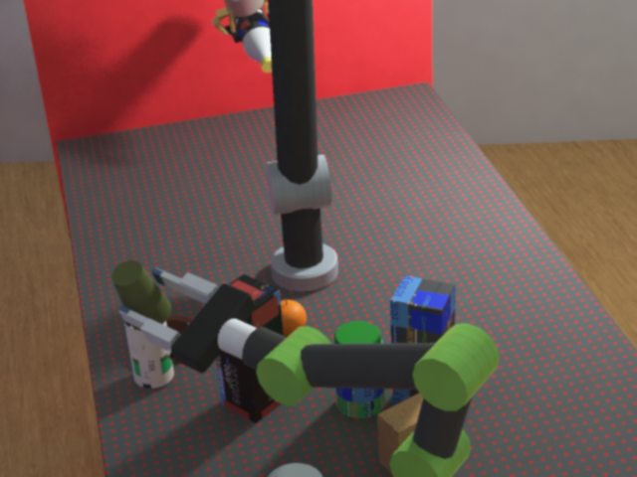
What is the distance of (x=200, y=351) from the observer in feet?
5.289

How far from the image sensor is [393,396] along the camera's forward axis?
1.830 metres

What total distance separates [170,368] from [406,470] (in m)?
0.528

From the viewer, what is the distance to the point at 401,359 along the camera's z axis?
1.448m

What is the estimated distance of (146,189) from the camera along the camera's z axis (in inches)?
95.93

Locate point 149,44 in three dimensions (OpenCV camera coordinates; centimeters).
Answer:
(-35.6, -41.0, 257.1)

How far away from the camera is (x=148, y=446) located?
70.74 inches

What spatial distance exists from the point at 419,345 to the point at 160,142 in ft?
4.203

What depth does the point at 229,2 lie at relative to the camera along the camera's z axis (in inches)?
90.77

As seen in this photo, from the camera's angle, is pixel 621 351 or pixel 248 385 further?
pixel 621 351

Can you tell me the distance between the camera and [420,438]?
148.9cm

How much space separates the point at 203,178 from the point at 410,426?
0.949m

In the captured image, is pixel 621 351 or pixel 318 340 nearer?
pixel 318 340

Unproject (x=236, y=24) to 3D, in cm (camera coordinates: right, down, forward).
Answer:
(-16.3, -42.6, 242.4)

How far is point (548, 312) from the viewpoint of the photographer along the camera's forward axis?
2020mm

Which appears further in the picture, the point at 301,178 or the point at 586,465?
the point at 301,178

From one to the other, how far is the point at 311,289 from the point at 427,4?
34.43 inches
